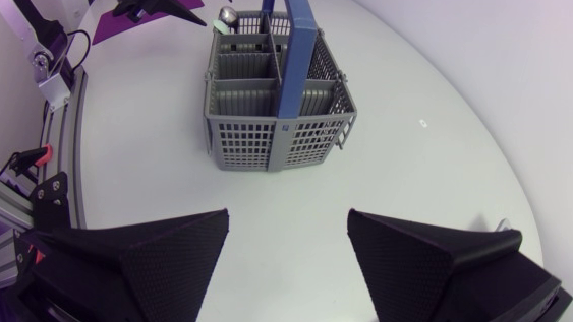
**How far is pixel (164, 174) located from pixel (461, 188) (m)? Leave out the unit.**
0.506

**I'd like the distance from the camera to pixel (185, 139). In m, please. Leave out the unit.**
0.314

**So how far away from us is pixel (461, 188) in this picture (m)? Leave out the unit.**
0.348

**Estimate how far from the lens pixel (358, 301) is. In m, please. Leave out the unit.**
0.241

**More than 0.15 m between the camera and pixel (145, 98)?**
Yes.

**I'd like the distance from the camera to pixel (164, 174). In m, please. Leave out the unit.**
0.285

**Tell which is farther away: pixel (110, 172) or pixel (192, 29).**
pixel (192, 29)

